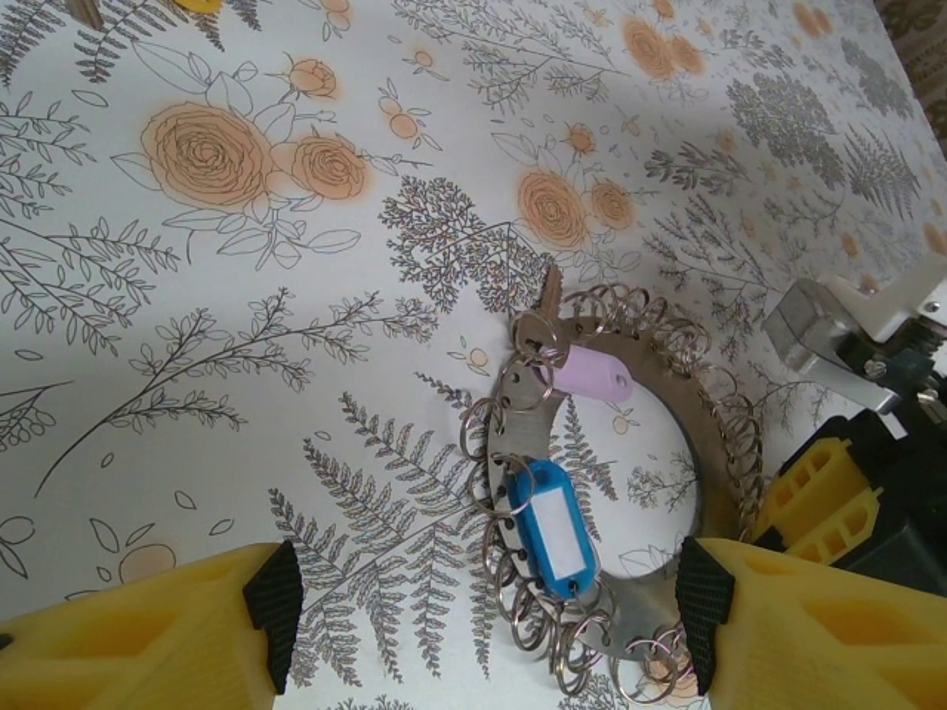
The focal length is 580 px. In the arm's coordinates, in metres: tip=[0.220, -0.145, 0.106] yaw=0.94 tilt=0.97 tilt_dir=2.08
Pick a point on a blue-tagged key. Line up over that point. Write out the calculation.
Blue-tagged key: at (554, 533)
Spot straight below the gripper: (321, 582)
Offset right in the image ≈ 0.077 m
Offset up in the image ≈ 0.017 m
Image right, in the arm's axes = (cos(yaw), sin(yaw)) = (cos(0.94), sin(0.94)) = (0.590, 0.808)
Image up, in the arm's axes = (-sin(yaw), cos(yaw)) = (-0.808, 0.590)
Move = offset right × image right + offset up × image up = 0.077 × (0.590, 0.808) + 0.017 × (-0.808, 0.590) = (0.032, 0.072) m
Target = tip + move = (0.220, -0.145) + (0.032, 0.072) = (0.252, -0.073) m
Distance to move = √(0.032² + 0.072²) = 0.079 m
Lined up before the move (within 0.02 m)? 0.079 ≥ 0.02, so no
